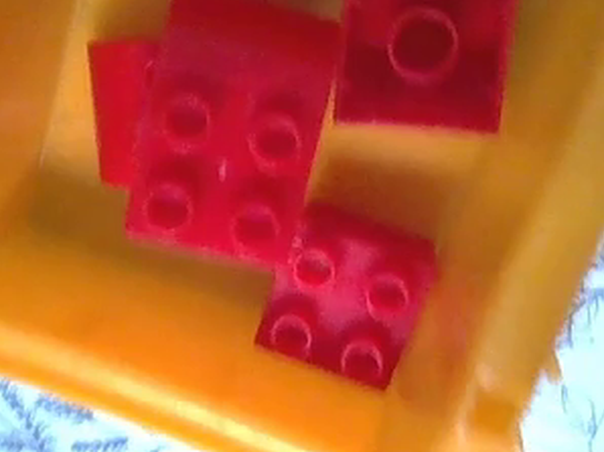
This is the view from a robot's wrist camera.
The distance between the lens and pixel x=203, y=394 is sixteen centimetres.
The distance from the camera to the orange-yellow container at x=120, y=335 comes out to seventeen centimetres.
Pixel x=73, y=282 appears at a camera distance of nineteen centimetres.
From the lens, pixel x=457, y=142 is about eighteen centimetres away.
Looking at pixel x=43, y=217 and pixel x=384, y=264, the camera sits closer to pixel x=384, y=264.
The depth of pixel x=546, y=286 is eleven centimetres.
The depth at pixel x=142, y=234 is fifteen centimetres.
